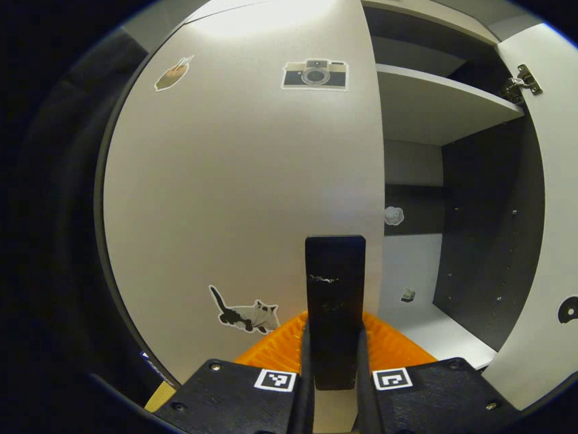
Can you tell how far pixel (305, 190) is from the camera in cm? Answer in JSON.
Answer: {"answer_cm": 13.9}
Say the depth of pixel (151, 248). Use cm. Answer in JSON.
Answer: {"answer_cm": 15.2}
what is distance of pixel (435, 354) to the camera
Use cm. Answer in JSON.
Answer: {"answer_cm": 22.4}
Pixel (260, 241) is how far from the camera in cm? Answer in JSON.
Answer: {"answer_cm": 14.4}
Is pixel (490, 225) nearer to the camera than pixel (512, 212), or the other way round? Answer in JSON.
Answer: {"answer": "pixel (512, 212)"}
